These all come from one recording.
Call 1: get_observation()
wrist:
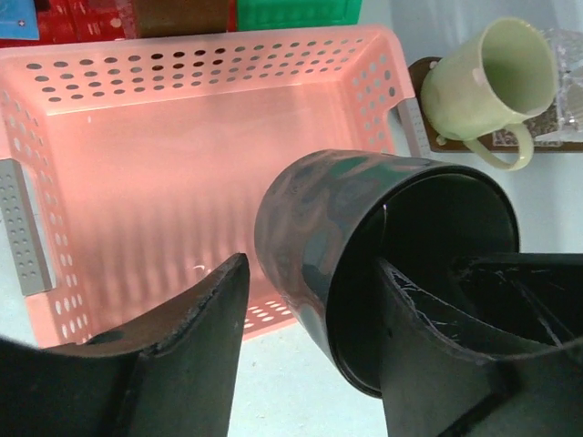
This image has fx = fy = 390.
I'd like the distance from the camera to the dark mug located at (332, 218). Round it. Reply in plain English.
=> The dark mug located at (332, 218) appears at a camera distance of 13 cm.
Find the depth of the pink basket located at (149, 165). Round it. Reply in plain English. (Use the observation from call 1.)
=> From where the picture was taken, the pink basket located at (149, 165) is about 33 cm away.
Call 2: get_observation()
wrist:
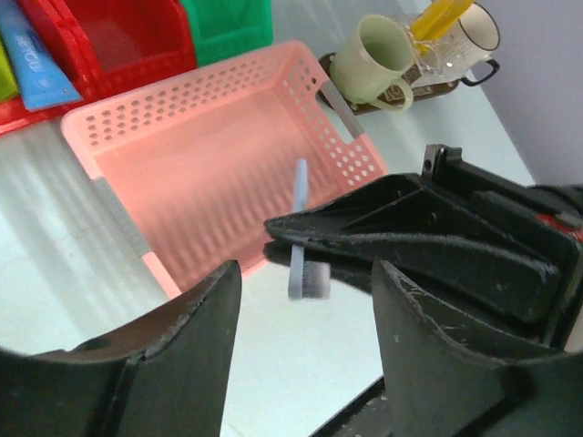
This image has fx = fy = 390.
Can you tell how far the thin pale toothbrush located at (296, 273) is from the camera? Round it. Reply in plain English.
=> The z-distance from the camera to the thin pale toothbrush located at (296, 273) is 18 cm.
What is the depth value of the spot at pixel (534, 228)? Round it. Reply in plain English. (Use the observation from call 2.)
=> The camera's distance to the spot at pixel (534, 228) comes out to 14 cm.
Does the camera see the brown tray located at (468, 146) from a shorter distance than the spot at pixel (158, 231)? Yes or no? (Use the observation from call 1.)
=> no
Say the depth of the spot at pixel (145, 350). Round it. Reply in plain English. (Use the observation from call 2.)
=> The z-distance from the camera to the spot at pixel (145, 350) is 7 cm.
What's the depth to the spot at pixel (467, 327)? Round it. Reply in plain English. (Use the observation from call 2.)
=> The estimated depth of the spot at pixel (467, 327) from the camera is 8 cm.
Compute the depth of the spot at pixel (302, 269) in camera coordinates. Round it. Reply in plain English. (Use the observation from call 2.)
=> Measured from the camera, the spot at pixel (302, 269) is 18 cm away.
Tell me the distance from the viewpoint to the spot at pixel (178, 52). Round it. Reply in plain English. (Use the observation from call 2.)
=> From the lens, the spot at pixel (178, 52) is about 46 cm away.
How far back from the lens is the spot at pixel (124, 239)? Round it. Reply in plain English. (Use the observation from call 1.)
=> The scene depth at the spot at pixel (124, 239) is 32 cm.
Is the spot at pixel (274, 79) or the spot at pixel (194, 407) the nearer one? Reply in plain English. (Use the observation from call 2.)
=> In the comparison between the spot at pixel (274, 79) and the spot at pixel (194, 407), the closer to the camera is the spot at pixel (194, 407).
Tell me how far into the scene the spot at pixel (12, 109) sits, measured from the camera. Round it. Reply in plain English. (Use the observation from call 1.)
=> The depth of the spot at pixel (12, 109) is 25 cm.
